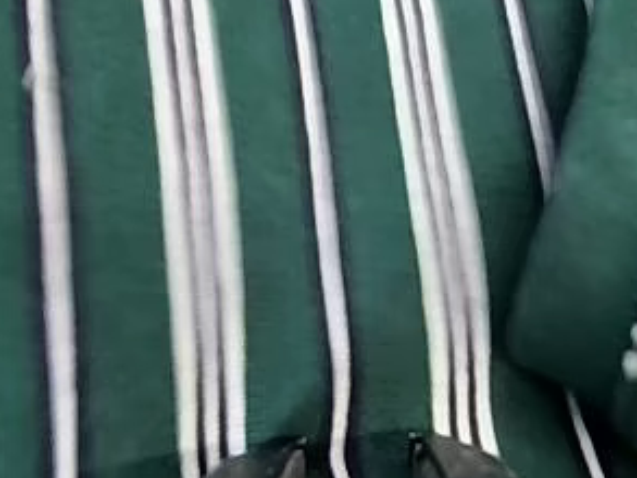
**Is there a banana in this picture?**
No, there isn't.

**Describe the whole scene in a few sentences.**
Green fabric with pale stripes fills nearly the whole view, with the stripes appearing both singly and in groups of three. On the right, a plain green area overlaps the striped part, with small whitish shapes at the edge. Dark gripper tips poke in along the bottom.

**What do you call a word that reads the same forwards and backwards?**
It is called a palindrome.

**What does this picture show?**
It shows a close-up of green fabric with whitish stripes, with the dark tips of a gripper at the bottom edge.

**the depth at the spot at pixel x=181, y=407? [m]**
0.089

